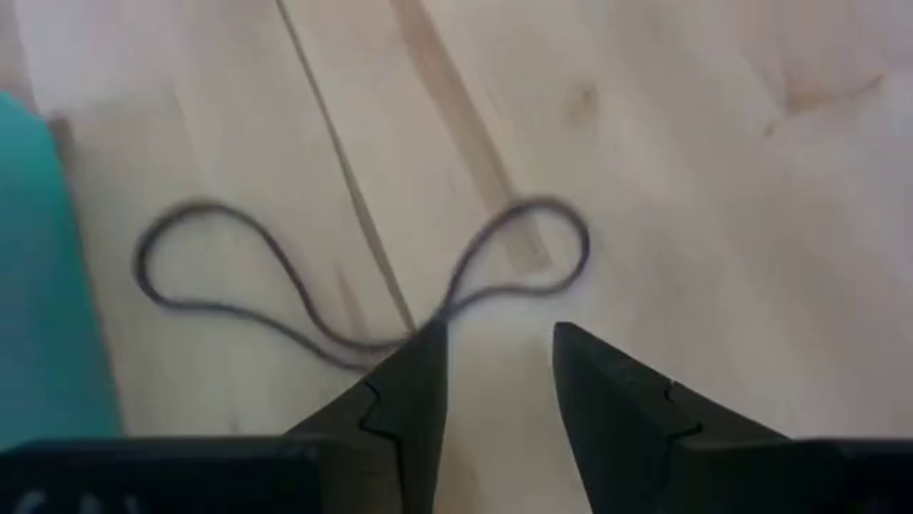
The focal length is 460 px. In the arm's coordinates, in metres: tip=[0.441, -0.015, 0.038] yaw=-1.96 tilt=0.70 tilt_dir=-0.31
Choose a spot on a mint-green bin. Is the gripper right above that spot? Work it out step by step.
Mint-green bin: at (59, 400)
Going straight down, the gripper lands at: (502, 355)
Offset right in the image ≈ -0.109 m
Offset up in the image ≈ -0.012 m
Image right, in the arm's axes = (cos(yaw), sin(yaw)) = (cos(-1.96), sin(-1.96)) = (-0.379, -0.925)
Image up, in the arm's axes = (-sin(yaw), cos(yaw)) = (0.925, -0.379)
Move = offset right × image right + offset up × image up = -0.109 × (-0.379, -0.925) + (-0.012) × (0.925, -0.379) = (0.030, 0.105) m
New position = tip + move = (0.441, -0.015) + (0.030, 0.105) = (0.471, 0.090) m
Length of the move = √(0.030² + 0.105²) = 0.109 m
Lined up (within 0.02 m)? 0.109 ≥ 0.02, so no
